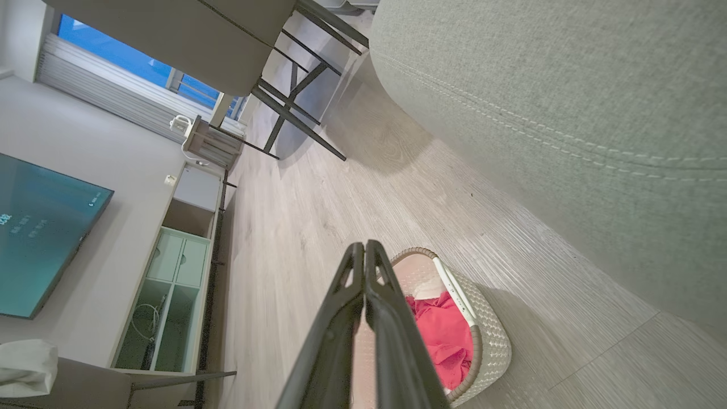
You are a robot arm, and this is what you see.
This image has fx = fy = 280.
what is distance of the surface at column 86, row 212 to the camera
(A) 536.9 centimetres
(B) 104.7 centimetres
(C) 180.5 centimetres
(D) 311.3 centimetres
C
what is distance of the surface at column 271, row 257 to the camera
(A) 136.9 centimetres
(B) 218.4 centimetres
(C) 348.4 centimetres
A
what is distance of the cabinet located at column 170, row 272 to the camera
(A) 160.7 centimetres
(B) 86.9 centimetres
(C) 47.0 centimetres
A
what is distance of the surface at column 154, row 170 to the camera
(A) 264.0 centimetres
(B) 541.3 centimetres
A
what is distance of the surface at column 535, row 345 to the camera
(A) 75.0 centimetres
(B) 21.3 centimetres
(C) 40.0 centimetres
C
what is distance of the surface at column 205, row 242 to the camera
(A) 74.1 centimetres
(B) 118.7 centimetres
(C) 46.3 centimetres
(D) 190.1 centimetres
D
